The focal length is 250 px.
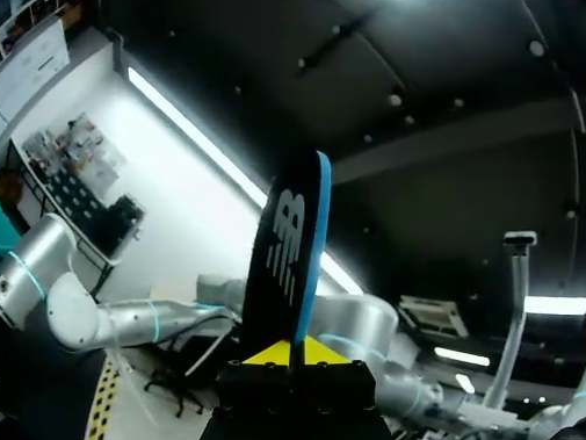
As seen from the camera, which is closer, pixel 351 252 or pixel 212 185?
pixel 212 185

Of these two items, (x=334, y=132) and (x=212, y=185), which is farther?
(x=212, y=185)

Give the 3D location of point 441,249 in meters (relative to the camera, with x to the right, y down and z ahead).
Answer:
(2.012, 0.350, 2.874)

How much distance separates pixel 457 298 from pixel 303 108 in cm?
369.9

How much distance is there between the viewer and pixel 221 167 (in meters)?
3.171

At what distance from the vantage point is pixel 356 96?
217.4cm

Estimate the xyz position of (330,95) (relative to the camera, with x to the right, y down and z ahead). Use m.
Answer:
(0.377, -1.321, 2.335)

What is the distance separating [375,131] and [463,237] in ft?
5.526

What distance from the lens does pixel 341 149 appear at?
8.566 feet

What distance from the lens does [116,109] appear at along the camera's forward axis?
2537mm

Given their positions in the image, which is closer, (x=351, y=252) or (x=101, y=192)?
(x=101, y=192)

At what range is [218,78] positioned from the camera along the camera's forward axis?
2924 millimetres

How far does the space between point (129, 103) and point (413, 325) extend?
18.854ft

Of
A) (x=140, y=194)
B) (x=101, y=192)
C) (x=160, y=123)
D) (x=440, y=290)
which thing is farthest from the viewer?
(x=440, y=290)

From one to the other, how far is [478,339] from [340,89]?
190.33 inches

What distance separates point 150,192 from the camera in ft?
8.700

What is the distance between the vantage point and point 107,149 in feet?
7.916

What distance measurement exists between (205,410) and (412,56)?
12.720 ft

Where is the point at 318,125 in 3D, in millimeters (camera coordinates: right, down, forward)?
(293, -1119, 2747)

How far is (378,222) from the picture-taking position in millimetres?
3334

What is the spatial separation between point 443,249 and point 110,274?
13.866 ft

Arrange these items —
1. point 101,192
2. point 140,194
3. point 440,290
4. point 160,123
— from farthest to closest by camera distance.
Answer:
1. point 440,290
2. point 160,123
3. point 140,194
4. point 101,192

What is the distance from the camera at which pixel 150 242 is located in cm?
256.4
